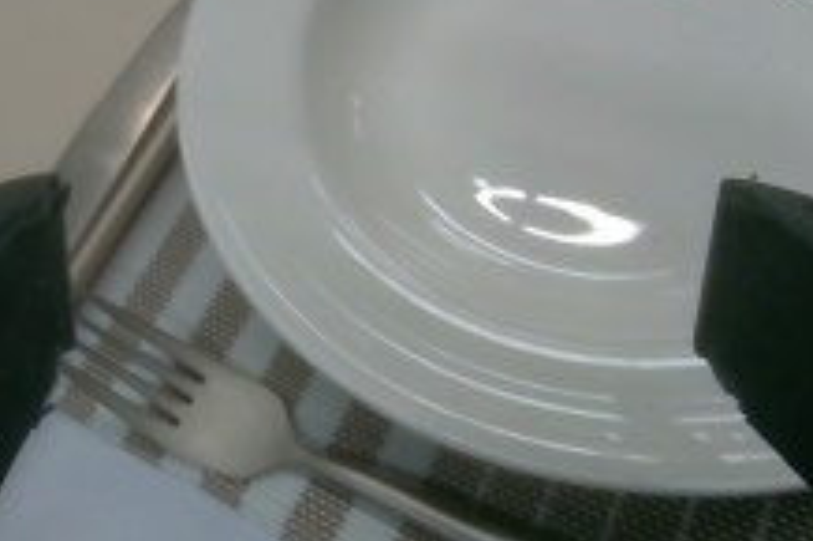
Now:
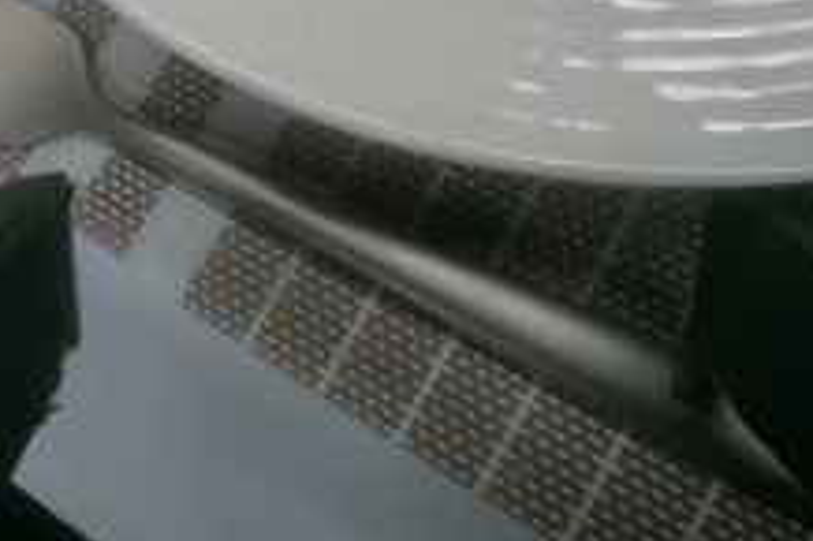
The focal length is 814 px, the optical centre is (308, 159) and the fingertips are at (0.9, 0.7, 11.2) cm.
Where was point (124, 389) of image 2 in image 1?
out of view
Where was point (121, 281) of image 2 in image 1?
out of view
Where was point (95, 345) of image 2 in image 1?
out of view
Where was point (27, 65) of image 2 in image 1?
[245, 419]
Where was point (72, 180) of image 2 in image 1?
[284, 504]
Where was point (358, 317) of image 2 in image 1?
out of view
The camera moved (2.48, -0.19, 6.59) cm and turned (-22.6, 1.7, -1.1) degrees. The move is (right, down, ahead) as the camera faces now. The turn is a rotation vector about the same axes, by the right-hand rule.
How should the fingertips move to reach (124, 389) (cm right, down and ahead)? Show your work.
Match in image 1: out of view, so can't triangulate
Depth by eye ≈ 12.3 cm
Right of the camera = (x - centre x) · depth / focal length = (124 - 308) · 12.3 / 814 = -2.8 cm
Down from the camera = (y - centre y) · depth / focal length = (389 - 159) · 12.3 / 814 = 3.5 cm
Offset = (right, down, depth) - fingertips = (-2.8, 3.5, 12.3) - (0.9, 0.7, 11.2) = (-3.7, 2.8, 1.1) cm
Would closing now pinch that exact spot? no
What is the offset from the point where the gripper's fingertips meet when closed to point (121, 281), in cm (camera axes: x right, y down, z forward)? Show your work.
Match in image 1: out of view, so can't triangulate
Depth by eye ≈ 12.5 cm
Right of the camera = (x - centre x) · depth / focal length = (121 - 308) · 12.5 / 814 = -2.9 cm
Down from the camera = (y - centre y) · depth / focal length = (281 - 159) · 12.5 / 814 = 1.9 cm
Offset = (right, down, depth) - fingertips = (-2.9, 1.9, 12.5) - (0.9, 0.7, 11.2) = (-3.8, 1.2, 1.3) cm
Would closing now pinch that exact spot? maybe
